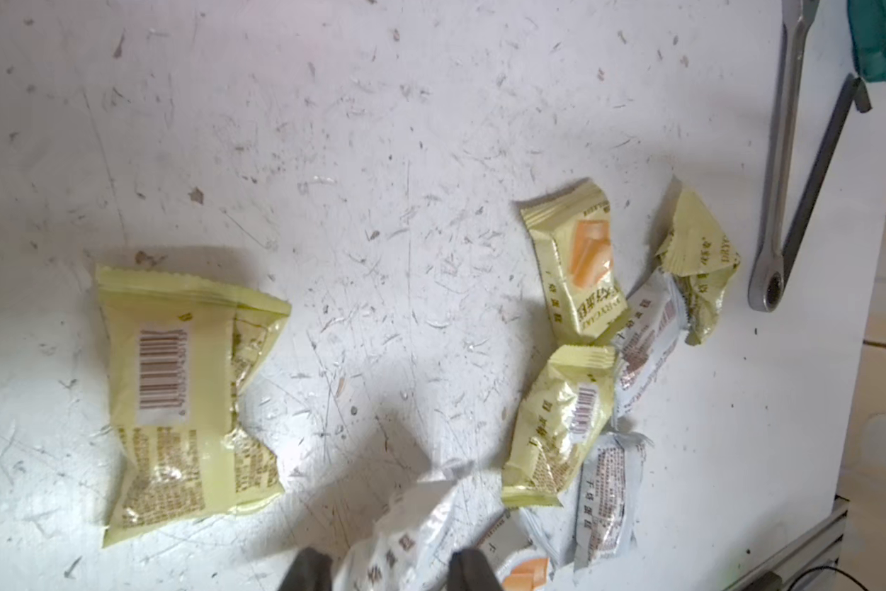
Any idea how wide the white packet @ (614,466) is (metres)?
0.030 metres
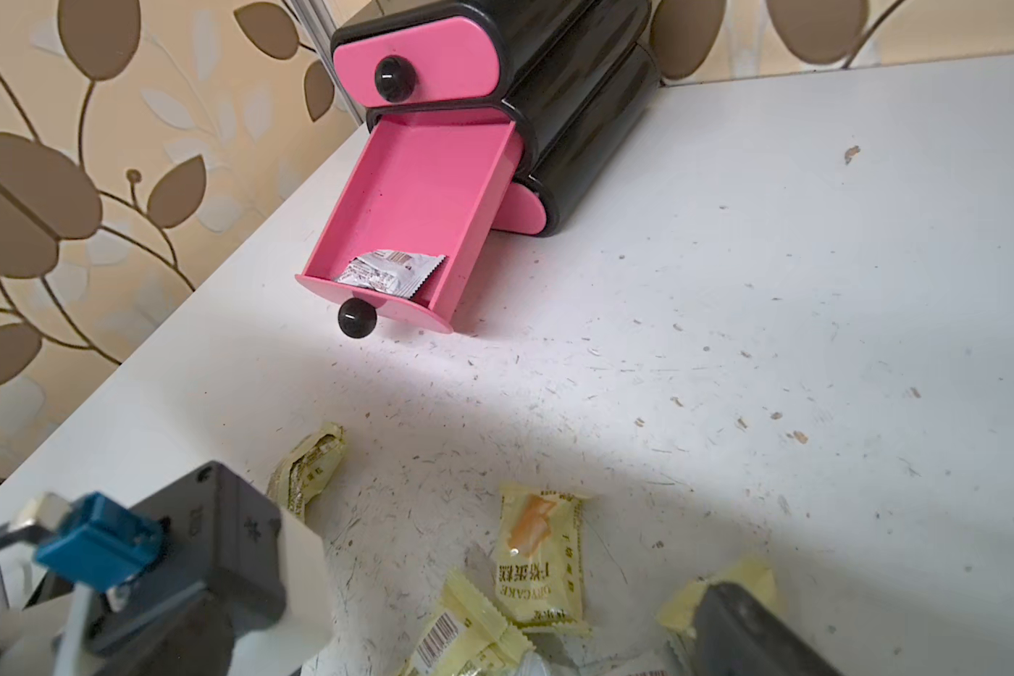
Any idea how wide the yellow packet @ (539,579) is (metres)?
0.045 metres
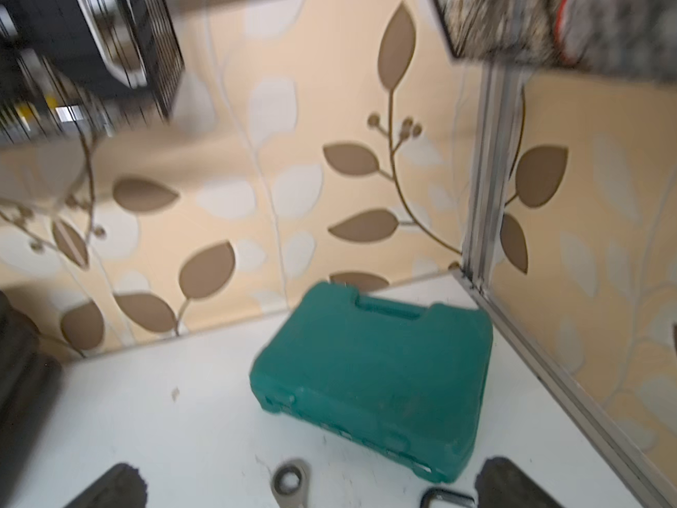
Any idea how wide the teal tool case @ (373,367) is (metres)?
0.240 metres
